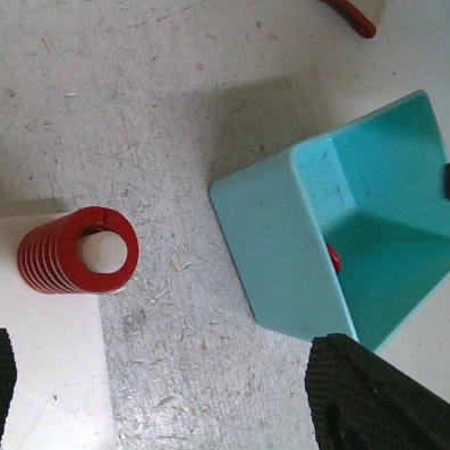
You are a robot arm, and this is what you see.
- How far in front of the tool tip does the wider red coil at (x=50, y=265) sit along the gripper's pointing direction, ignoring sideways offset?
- Roughly 5.4 cm
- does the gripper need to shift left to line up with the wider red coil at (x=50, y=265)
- Yes
